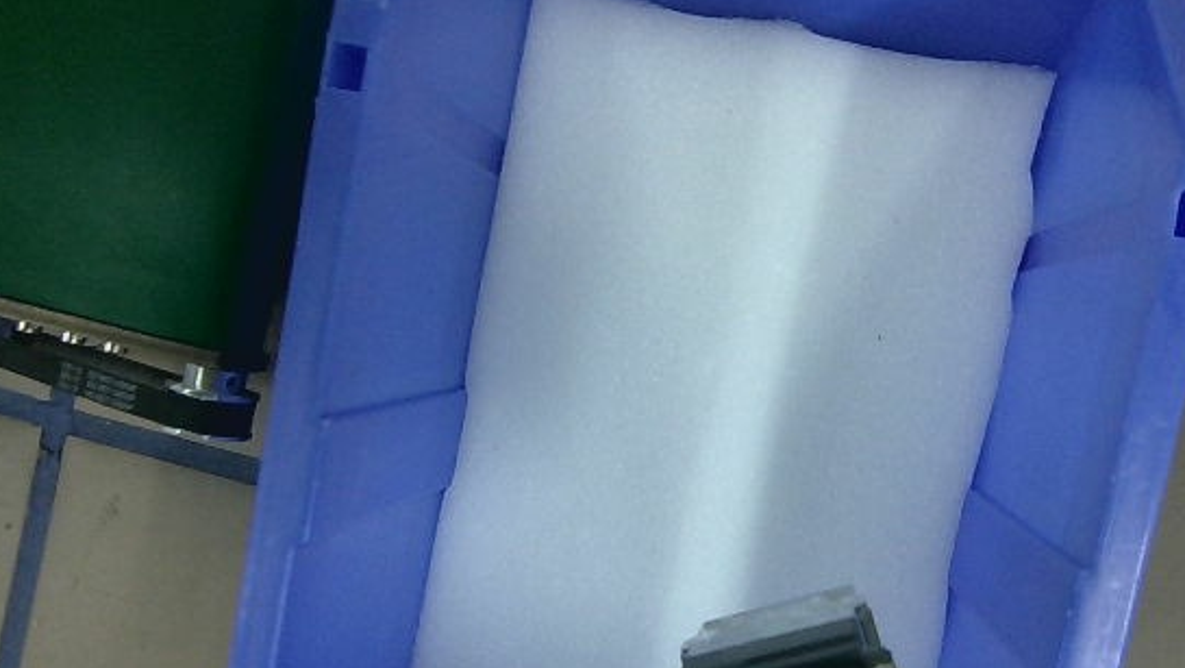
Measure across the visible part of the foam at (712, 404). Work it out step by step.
True size ~ 15.8 cm
Endpoints: (470, 360), (976, 453)
Apparent size = sqrt((976 - 470)**2 + (453 - 360)**2) = 514 px
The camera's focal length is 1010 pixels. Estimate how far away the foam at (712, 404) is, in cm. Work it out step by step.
Distance = focal length * true size / apparent size = 1010 * 15.8 / 514 = 31.0 cm
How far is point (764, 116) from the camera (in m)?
0.310
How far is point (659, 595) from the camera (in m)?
0.319
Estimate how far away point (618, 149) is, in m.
0.312
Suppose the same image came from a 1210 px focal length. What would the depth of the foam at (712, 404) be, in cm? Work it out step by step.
Distance = focal length * true size / apparent size = 1210 * 15.8 / 514 = 37.2 cm
